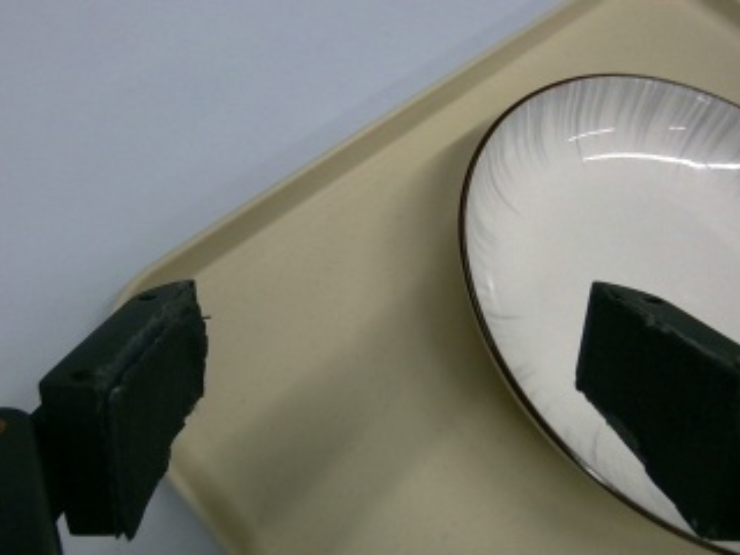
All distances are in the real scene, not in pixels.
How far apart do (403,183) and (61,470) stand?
17.4 cm

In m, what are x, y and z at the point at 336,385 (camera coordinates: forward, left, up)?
(0.174, 0.012, -0.037)

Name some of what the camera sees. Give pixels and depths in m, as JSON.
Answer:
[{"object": "plate", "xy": [664, 197], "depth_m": 0.241}, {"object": "tray", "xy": [343, 324], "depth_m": 0.184}]

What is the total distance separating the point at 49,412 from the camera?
62 millimetres

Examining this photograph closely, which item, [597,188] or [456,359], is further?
[597,188]

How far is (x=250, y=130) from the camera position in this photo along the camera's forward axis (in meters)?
0.216

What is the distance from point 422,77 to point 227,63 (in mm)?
94

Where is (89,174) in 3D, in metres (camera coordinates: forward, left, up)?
(0.193, 0.111, 0.041)

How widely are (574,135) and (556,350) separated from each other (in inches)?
3.91

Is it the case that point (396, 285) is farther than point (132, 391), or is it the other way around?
point (396, 285)

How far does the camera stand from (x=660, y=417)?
8.1 cm

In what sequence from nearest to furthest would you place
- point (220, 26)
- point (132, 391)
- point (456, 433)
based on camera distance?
point (132, 391) < point (456, 433) < point (220, 26)

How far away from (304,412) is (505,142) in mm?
134

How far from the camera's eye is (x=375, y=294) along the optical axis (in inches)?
7.53

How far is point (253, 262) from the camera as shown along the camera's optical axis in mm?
187

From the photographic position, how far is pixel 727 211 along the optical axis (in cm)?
23.8

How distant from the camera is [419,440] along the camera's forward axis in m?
0.171

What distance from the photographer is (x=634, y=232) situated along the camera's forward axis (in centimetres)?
22.9
